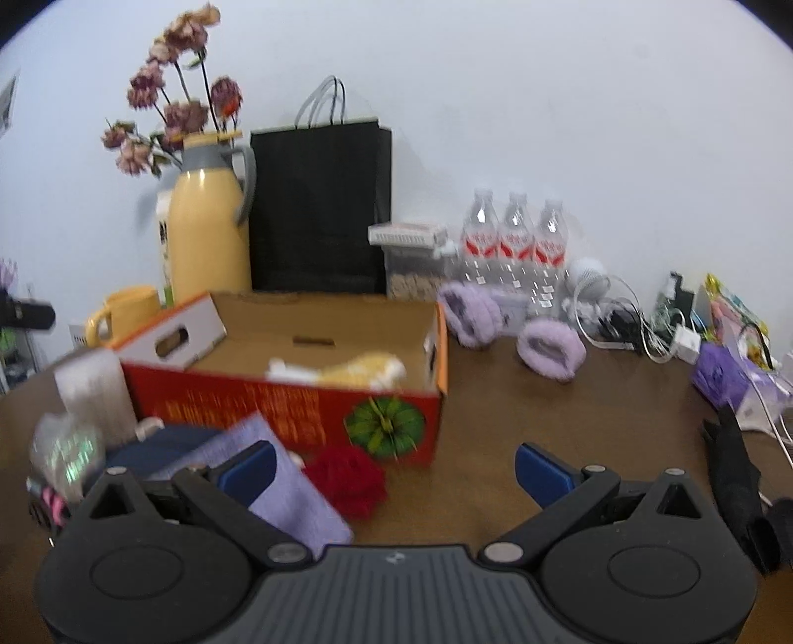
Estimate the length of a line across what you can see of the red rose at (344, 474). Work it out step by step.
Real size ≈ 5.1 cm
Endpoints: (323, 450), (374, 507)
Apparent size = √((374 - 323)² + (507 - 450)²) = 76 px
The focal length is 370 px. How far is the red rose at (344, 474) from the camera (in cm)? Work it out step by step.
Depth = focal length · real size / apparent size = 370 · 5.1 / 76 = 24.8 cm
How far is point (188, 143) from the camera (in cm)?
42.7
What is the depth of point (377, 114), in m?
0.57
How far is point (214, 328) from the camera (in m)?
0.47
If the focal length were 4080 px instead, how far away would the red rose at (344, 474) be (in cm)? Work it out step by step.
Depth = focal length · real size / apparent size = 4080 · 5.1 / 76 = 273.8 cm
